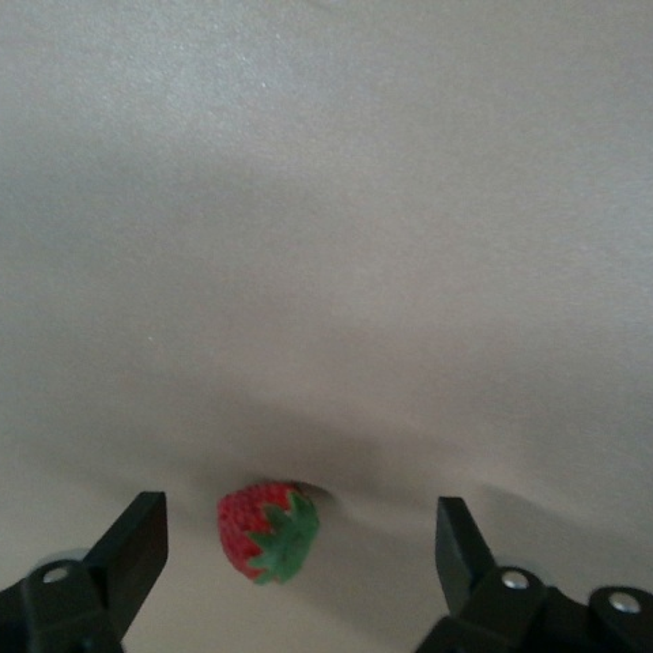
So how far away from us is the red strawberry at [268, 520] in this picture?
0.161 metres

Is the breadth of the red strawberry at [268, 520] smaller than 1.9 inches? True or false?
True

